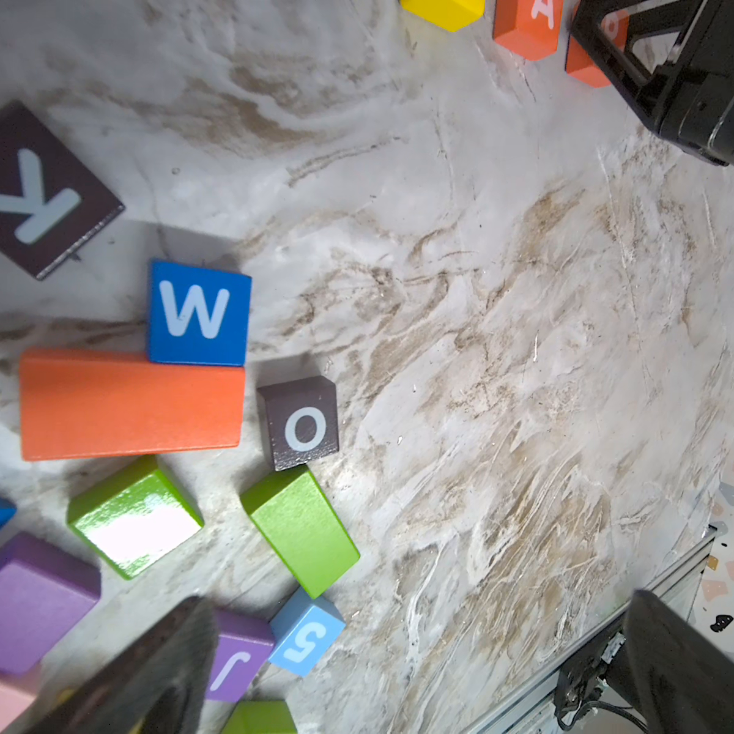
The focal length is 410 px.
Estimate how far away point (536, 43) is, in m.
0.19
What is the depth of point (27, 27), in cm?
10.7
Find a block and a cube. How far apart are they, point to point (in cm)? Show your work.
Block: at (103, 404), depth ~ 12.6 cm
Cube: at (287, 506), depth ~ 17.3 cm
Difference in the image plane ~ 5.9 cm
Depth difference = 17.3 - 12.6 = 4.7 cm
Total distance = sqrt(difference in the image plane**2 + depth difference**2) = sqrt(5.9**2 + 4.7**2) = 7.5 cm
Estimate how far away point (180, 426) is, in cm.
14.0
